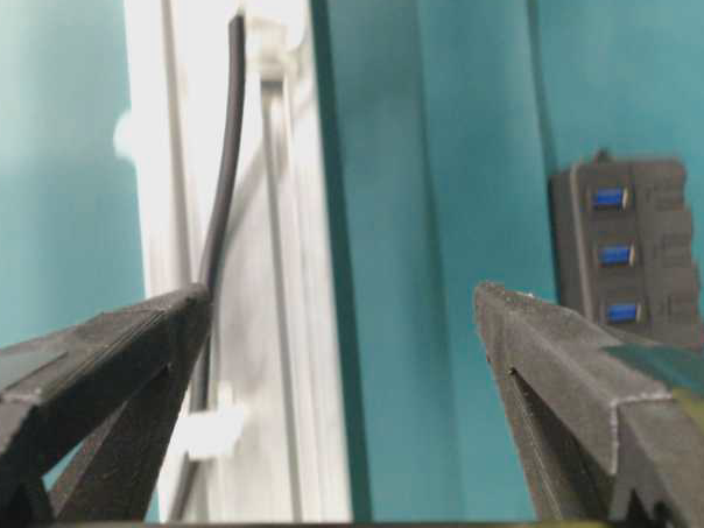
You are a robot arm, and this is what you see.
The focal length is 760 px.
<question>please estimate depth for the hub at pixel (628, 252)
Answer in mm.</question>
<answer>275 millimeters</answer>
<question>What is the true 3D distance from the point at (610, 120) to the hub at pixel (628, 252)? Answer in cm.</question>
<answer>5.8 centimeters</answer>
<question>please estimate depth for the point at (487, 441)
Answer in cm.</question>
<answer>27.9 centimeters</answer>
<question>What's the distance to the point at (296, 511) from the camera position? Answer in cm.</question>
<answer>24.4 centimeters</answer>
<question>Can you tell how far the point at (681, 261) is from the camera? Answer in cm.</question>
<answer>27.9 centimeters</answer>
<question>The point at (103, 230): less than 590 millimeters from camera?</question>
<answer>yes</answer>
